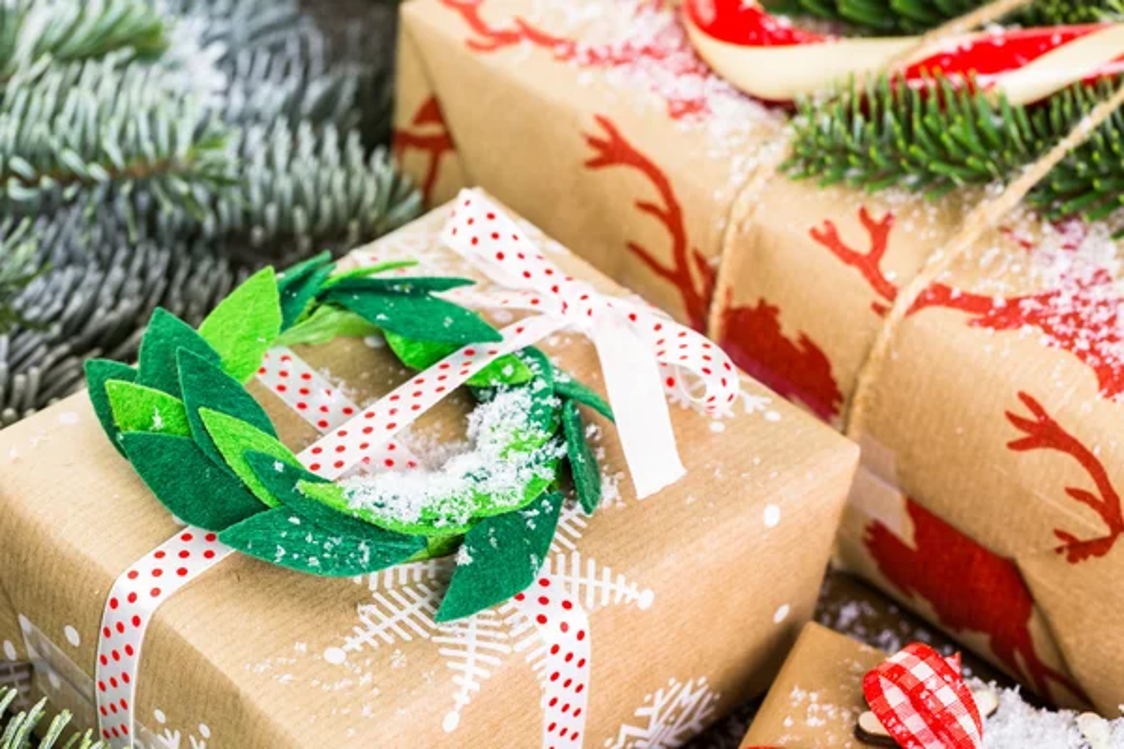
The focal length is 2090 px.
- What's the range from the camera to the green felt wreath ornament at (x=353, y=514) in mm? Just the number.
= 386
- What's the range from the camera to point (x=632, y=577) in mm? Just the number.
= 405
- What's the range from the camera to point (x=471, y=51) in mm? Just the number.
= 519
